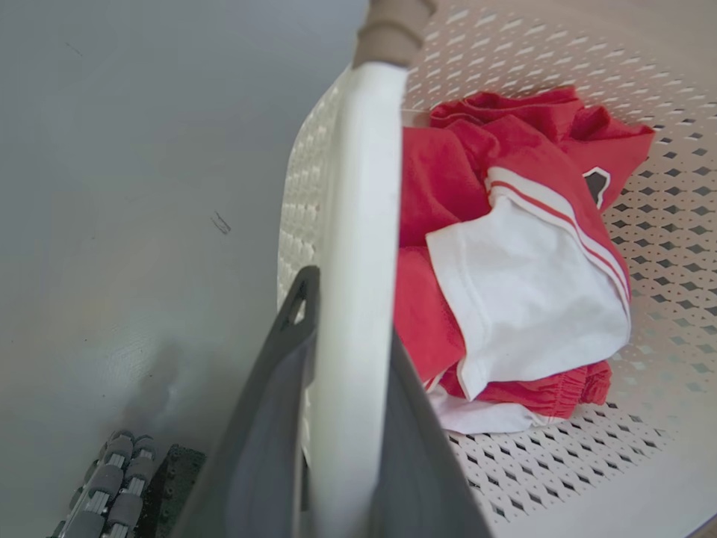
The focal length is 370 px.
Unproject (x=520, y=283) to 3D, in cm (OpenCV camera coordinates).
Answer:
(6.8, 0.6, 16.1)

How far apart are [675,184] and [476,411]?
0.179m

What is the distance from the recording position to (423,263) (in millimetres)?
152

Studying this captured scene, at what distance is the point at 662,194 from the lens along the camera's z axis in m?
0.233

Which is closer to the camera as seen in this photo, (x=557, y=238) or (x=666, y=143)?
(x=557, y=238)

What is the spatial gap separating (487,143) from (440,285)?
77 millimetres

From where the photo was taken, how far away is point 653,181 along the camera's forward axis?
0.768ft

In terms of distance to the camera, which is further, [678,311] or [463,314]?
[678,311]

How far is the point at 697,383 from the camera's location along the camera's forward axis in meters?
0.221

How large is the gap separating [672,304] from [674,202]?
62mm

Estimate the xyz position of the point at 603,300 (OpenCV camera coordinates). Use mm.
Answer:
(115, 15, 182)

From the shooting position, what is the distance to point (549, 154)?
17.8 centimetres

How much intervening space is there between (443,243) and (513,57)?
0.101 m

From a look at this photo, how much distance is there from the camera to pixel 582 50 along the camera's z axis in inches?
6.80

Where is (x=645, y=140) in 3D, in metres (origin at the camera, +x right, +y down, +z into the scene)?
(0.163, -0.074, 0.216)

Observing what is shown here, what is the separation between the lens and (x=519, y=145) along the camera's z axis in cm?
18.0

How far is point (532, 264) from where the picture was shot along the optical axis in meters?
0.160

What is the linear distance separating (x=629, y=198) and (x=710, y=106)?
0.064 meters

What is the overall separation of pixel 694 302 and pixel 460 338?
170 mm

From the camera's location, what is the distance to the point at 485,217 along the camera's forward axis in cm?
14.9

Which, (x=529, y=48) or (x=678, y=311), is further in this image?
(x=678, y=311)
